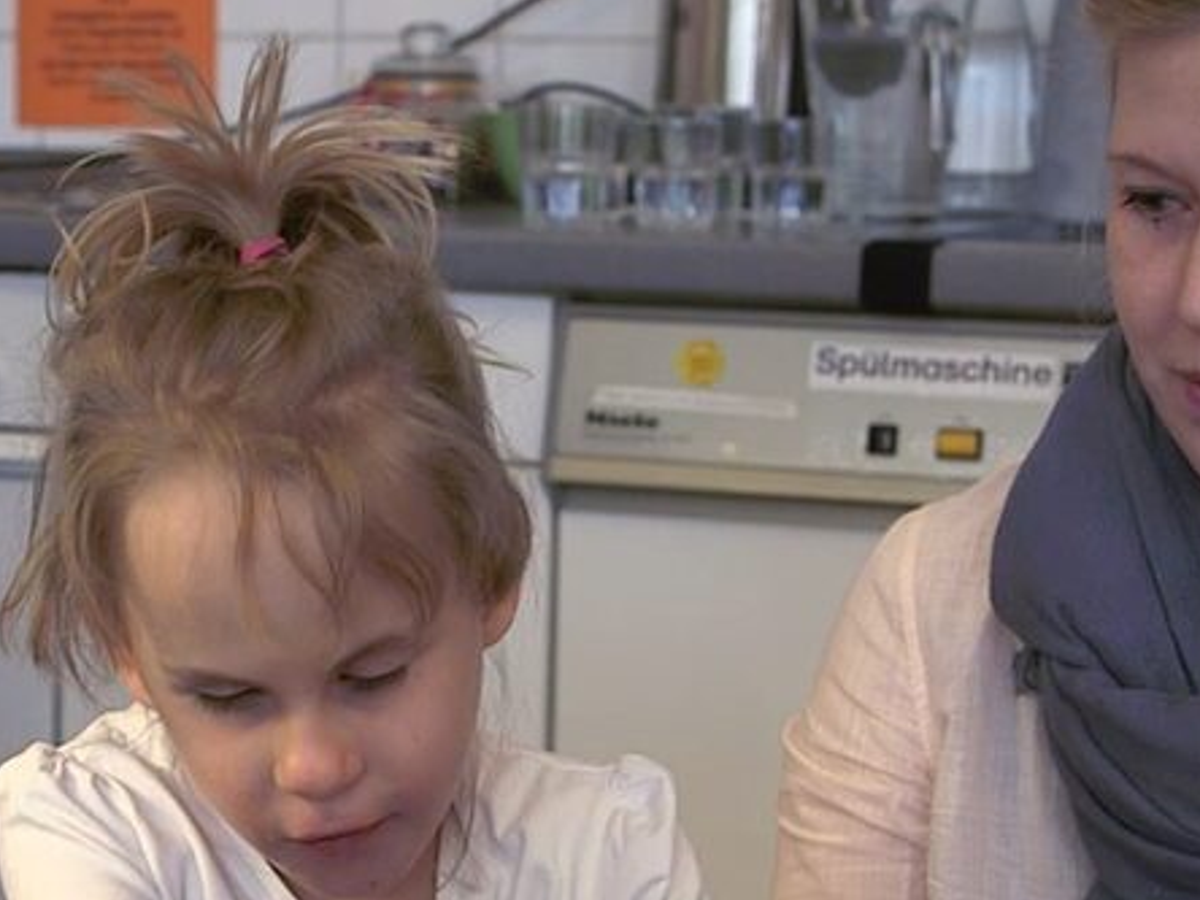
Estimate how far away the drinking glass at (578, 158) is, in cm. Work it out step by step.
Edges: (568, 92), (568, 225)
True size ≈ 11.7 cm
Apparent size = 225 - 92 = 133 px
Focal length ≈ 2790 px
Distance = focal length · true size / apparent size = 2790 · 11.7 / 133 = 245.4 cm
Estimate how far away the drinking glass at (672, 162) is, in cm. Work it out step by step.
Edges: (678, 110), (678, 228)
True size ≈ 10.3 cm
Apparent size = 228 - 110 = 118 px
Distance = focal length · true size / apparent size = 2790 · 10.3 / 118 = 243.5 cm
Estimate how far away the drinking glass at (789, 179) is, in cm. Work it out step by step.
Edges: (784, 116), (784, 228)
True size ≈ 9.7 cm
Apparent size = 228 - 116 = 112 px
Distance = focal length · true size / apparent size = 2790 · 9.7 / 112 = 241.6 cm
